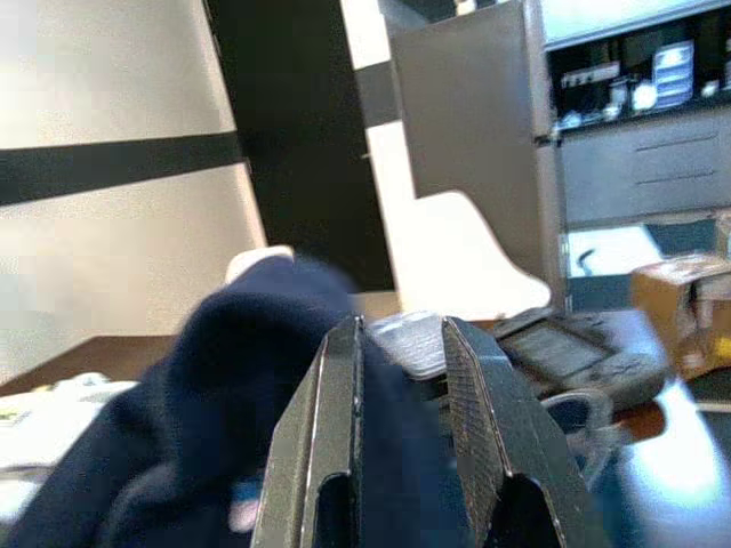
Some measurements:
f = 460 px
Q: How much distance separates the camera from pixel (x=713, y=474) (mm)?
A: 306
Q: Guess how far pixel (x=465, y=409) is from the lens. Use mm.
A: 87
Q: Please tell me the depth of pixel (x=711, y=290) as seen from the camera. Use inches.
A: 53.4
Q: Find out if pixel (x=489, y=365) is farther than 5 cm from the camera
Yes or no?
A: yes
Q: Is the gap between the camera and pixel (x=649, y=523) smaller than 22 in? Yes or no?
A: yes
